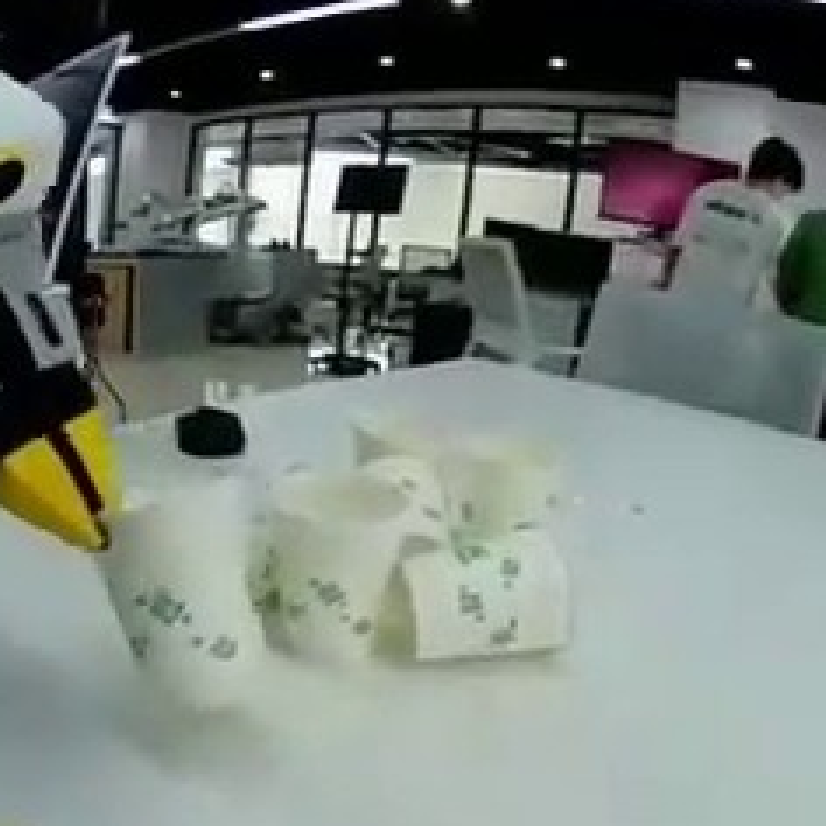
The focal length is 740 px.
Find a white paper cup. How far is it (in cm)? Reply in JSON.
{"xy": [477, 596], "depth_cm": 36.8}
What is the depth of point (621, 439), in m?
0.92
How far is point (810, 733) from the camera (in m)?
0.35
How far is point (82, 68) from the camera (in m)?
0.57
